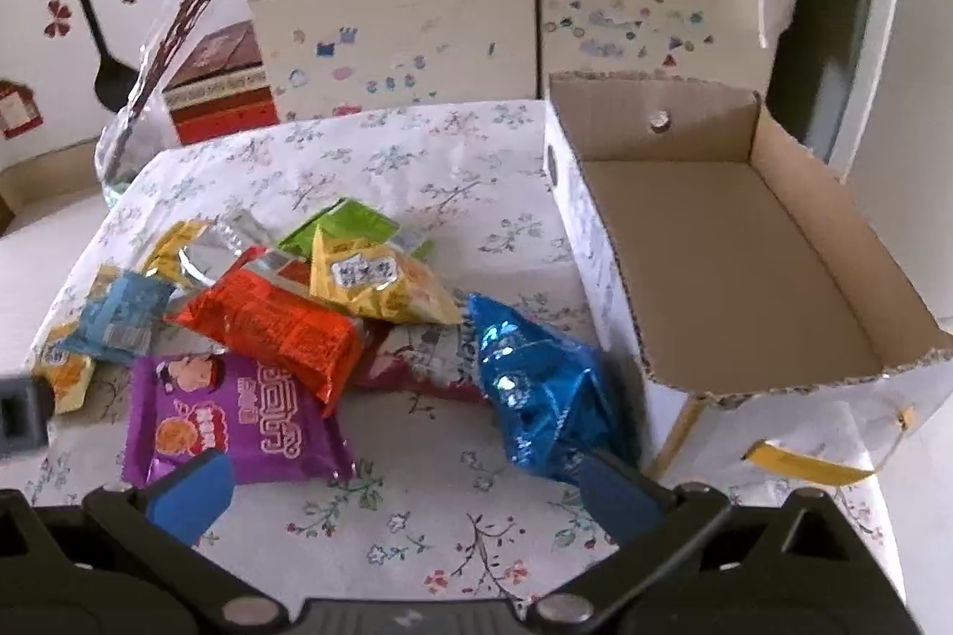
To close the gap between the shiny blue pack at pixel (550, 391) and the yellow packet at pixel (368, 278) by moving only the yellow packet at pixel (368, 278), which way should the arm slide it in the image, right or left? right
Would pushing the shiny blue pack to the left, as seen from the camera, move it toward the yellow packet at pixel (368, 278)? yes
